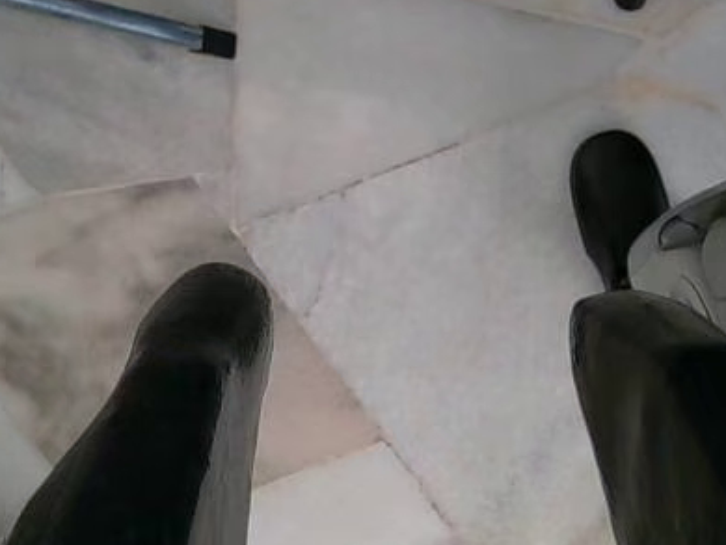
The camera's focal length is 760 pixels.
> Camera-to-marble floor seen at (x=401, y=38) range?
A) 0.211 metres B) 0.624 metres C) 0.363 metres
B
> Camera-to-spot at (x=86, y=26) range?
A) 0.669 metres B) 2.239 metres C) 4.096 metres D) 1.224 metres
A
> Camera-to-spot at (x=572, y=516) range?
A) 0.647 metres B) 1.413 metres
A
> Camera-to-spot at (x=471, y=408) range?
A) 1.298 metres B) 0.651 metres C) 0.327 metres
B
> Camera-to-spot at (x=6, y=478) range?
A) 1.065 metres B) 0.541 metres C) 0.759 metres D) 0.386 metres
C
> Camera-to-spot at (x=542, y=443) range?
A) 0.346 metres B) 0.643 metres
B
